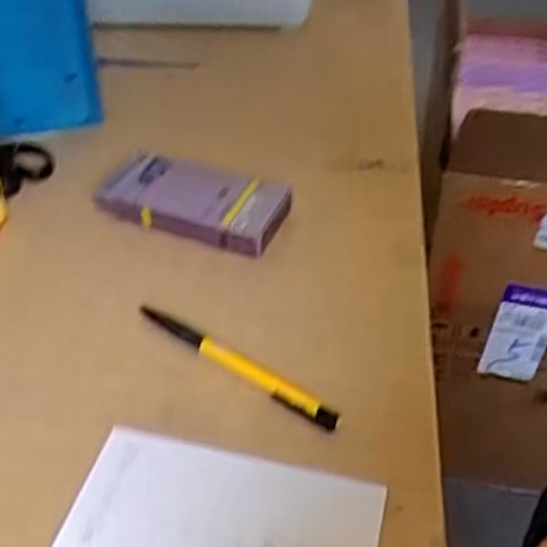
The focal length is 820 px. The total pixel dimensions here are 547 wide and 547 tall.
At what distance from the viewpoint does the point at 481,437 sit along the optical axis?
116.8 cm

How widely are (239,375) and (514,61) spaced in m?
0.90

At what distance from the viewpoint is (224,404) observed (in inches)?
17.93

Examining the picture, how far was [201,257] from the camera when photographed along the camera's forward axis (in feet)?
1.76

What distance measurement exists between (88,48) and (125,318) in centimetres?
25.5

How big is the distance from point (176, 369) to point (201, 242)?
11.0 centimetres

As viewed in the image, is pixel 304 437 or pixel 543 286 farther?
pixel 543 286

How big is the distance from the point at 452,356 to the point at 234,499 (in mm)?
732

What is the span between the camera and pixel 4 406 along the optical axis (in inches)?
18.03

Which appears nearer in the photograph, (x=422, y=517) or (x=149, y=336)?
(x=422, y=517)

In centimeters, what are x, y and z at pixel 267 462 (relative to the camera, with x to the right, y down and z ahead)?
(-0.3, 9.6, 42.1)

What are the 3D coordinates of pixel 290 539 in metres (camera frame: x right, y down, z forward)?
(0.008, 0.125, 0.388)

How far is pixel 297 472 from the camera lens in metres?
0.42

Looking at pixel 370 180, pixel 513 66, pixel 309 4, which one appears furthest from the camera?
pixel 513 66

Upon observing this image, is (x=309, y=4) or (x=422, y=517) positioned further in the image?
(x=309, y=4)

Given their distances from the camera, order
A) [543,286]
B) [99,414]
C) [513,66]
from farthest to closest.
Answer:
[513,66]
[543,286]
[99,414]

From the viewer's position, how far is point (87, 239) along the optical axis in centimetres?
56.0

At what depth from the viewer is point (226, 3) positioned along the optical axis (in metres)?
0.83

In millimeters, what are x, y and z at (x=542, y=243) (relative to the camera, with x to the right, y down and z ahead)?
(314, -35, 961)

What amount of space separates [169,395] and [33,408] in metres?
0.07

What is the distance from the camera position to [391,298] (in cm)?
54.1

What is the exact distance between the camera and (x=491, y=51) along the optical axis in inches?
45.21

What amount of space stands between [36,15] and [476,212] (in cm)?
54.4
